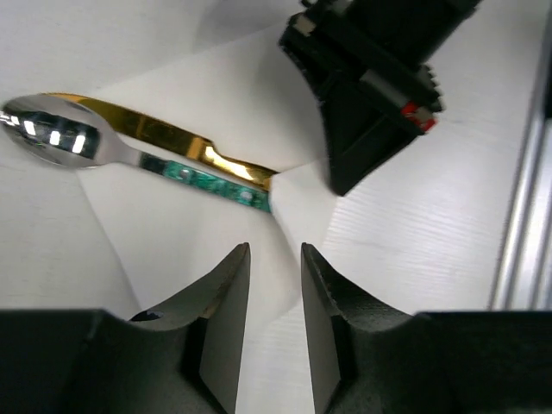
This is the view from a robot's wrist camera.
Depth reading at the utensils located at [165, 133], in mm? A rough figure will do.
231 mm

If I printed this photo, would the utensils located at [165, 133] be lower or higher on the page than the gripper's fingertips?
higher

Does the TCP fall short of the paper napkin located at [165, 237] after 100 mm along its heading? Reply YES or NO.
NO

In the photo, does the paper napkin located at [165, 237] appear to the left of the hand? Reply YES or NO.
YES

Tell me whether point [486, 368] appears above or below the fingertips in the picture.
below

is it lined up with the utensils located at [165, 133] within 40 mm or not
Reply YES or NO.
NO

